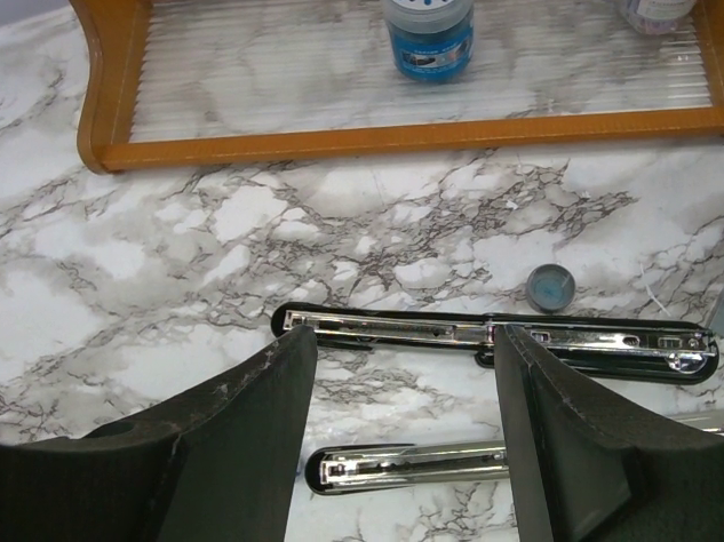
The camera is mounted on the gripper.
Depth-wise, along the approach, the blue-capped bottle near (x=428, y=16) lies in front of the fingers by 25.4 cm.
